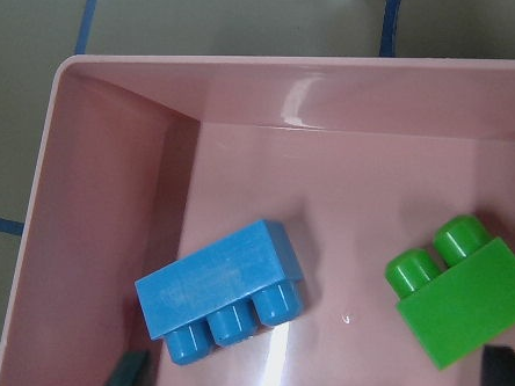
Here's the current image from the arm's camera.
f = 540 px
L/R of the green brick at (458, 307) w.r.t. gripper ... Right
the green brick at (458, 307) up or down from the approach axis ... Down
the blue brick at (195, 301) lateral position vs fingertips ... 59 millimeters to the left
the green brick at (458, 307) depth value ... 266 millimeters
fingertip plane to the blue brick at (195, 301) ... 155 millimeters
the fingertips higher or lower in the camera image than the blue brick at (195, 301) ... Lower
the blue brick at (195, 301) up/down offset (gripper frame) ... 40 millimeters down
